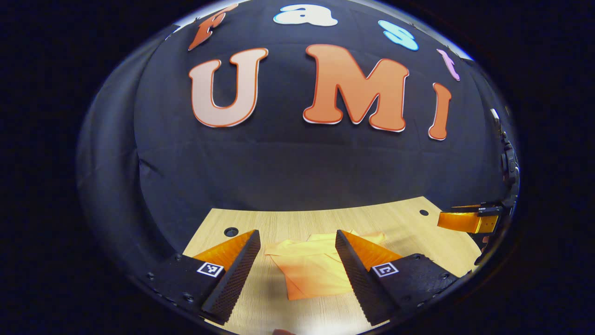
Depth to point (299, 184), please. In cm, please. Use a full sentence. The distance from the camera to point (299, 184) is 53.3 cm.
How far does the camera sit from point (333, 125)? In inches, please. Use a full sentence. In camera coordinates, point (333, 125) has a depth of 16.8 in.
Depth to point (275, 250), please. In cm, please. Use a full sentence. The camera is separated from point (275, 250) by 40.9 cm.
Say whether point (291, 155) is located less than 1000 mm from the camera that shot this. yes
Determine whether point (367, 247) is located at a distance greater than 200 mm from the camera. no
